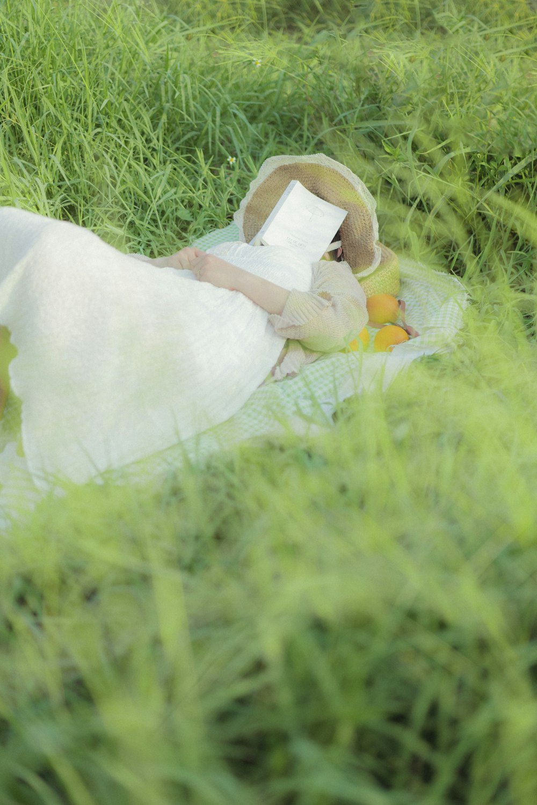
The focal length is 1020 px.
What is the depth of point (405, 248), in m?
2.566
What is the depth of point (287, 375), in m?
2.111
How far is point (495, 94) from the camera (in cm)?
256.1
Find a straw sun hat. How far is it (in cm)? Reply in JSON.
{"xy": [335, 192], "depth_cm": 232.5}
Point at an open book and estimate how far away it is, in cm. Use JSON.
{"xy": [301, 222], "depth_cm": 231.6}
